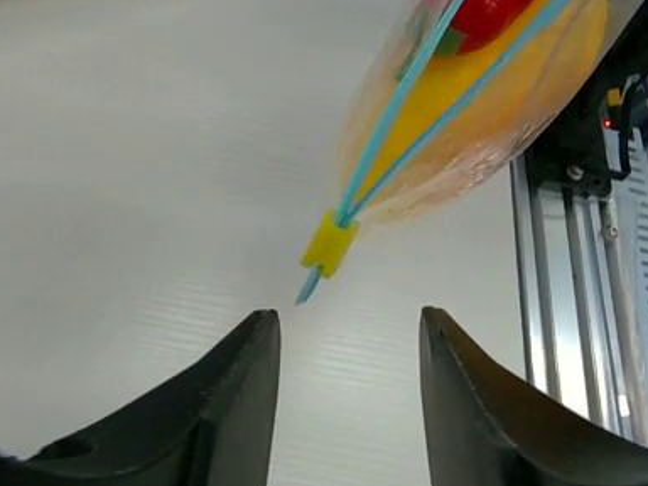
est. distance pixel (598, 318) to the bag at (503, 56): 12.1 in
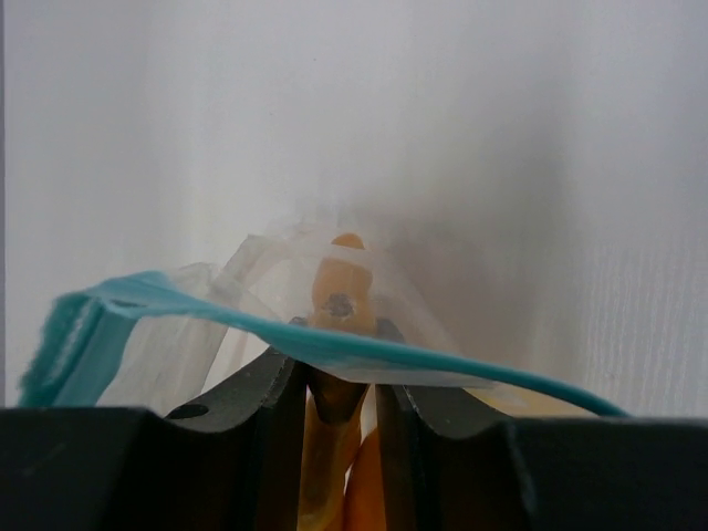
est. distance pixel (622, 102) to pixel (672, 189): 1.4 in
